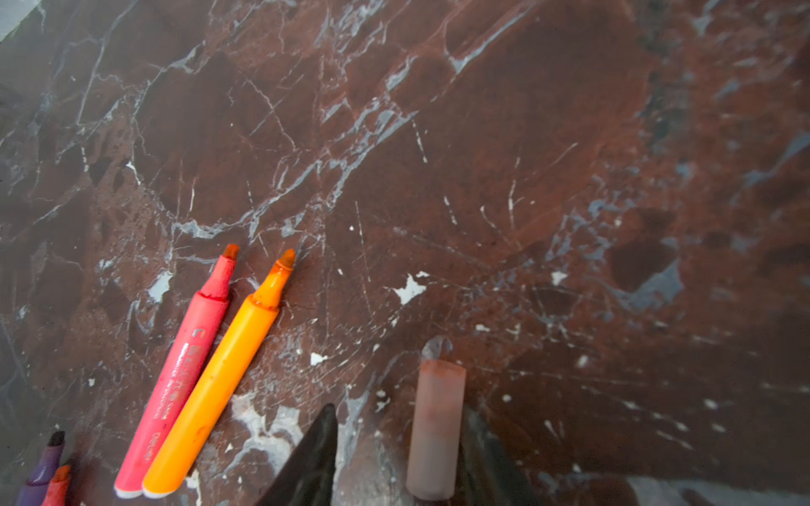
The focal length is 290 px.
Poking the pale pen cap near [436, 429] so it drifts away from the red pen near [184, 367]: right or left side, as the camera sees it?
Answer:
left
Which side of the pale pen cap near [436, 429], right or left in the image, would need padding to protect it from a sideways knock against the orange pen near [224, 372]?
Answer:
left
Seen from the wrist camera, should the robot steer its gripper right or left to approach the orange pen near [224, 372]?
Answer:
left
